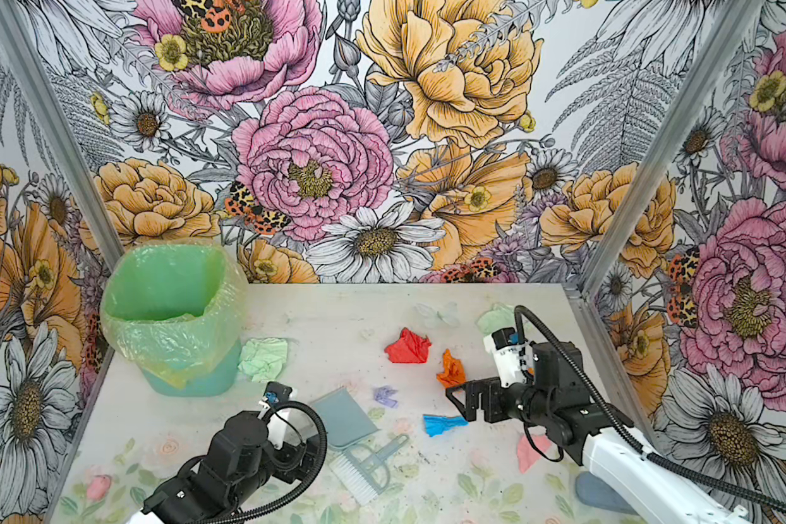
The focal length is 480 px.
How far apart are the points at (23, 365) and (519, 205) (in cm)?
105.7
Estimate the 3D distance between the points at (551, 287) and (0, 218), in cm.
121.1
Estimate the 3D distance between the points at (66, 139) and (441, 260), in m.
0.857
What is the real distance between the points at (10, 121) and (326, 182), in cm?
57.6
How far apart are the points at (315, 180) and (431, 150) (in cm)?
24.9
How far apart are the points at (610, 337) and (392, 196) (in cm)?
65.5
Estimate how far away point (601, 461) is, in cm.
57.6
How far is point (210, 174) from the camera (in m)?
1.016
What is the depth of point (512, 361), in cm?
76.7
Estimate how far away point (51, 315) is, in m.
0.927
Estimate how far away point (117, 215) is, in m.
1.092
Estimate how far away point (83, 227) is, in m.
1.046
